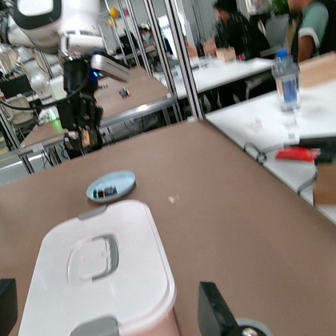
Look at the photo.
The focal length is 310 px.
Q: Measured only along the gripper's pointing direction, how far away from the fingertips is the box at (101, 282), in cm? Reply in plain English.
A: Along the tool axis, the box at (101, 282) sits beyond the tool tip by 28.7 cm.
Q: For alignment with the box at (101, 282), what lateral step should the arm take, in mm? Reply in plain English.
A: The TCP must translate sideways to align with the box at (101, 282), by 30 mm left.
